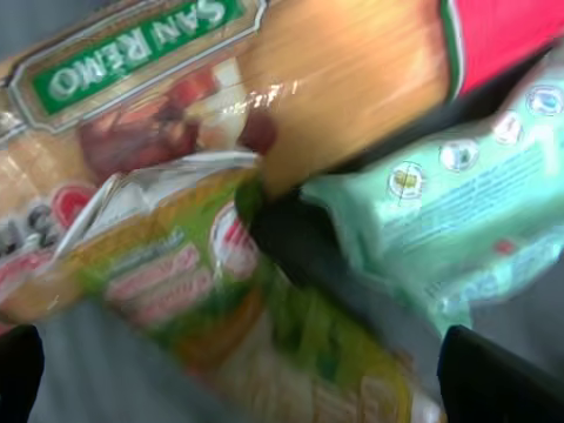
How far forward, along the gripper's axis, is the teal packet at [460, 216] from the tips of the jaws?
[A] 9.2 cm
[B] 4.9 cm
[B] 4.9 cm
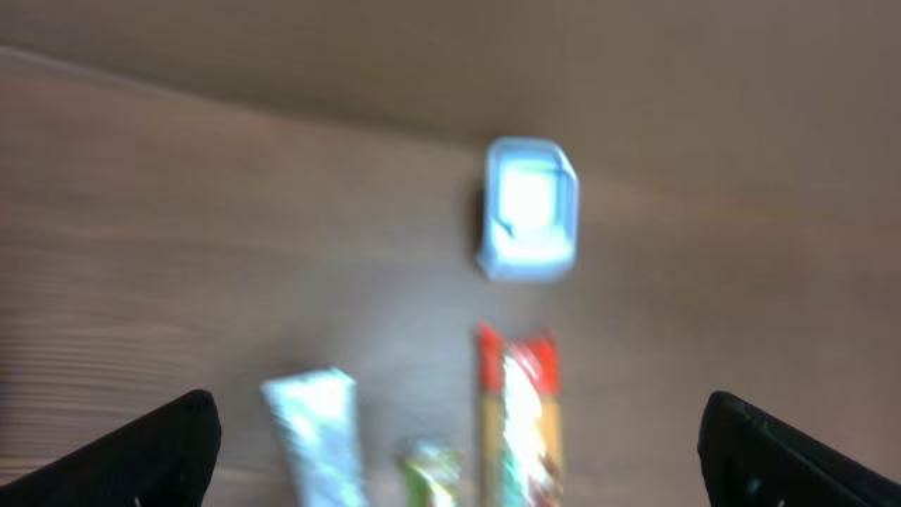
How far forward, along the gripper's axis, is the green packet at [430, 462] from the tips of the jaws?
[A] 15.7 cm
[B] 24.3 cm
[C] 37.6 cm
[B] 24.3 cm
